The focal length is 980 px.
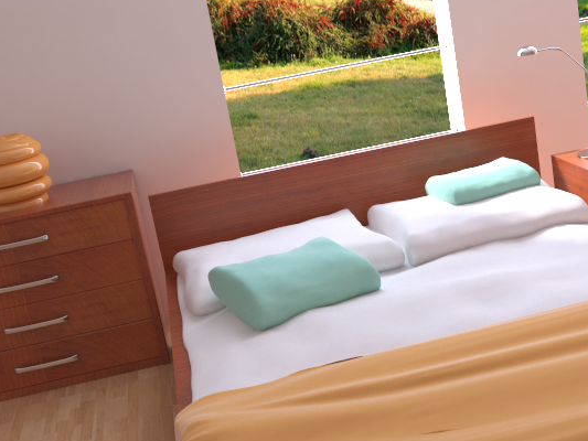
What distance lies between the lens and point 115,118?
3586 millimetres

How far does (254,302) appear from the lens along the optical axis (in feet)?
8.70

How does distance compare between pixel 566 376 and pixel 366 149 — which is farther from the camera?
pixel 366 149

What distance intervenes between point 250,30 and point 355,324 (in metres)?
3.40

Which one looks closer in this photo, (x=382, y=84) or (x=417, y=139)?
(x=417, y=139)

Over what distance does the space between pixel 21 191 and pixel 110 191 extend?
29 cm

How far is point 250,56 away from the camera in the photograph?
18.6ft

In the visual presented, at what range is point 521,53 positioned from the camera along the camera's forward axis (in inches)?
129

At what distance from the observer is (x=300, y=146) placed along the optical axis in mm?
5850

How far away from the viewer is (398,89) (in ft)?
19.2

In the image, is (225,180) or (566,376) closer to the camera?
(566,376)

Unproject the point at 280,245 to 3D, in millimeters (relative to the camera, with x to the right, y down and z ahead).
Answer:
(-42, 80, 3161)

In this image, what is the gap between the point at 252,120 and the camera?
5762mm

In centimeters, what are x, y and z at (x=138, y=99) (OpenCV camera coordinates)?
(-57, -44, 358)

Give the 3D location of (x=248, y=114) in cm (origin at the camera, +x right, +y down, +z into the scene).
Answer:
(-26, -62, 575)

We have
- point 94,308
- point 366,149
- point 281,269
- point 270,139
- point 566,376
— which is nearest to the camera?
point 566,376

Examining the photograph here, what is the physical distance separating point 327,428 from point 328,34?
4016 mm

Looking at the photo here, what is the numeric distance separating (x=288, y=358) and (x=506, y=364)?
0.57 metres

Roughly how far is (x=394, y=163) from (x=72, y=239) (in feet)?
3.81

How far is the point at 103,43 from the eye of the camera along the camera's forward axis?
352cm

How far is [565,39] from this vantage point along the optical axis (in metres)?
3.78

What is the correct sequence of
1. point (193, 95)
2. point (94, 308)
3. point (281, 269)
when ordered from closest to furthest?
point (281, 269), point (94, 308), point (193, 95)

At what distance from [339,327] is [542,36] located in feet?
5.79
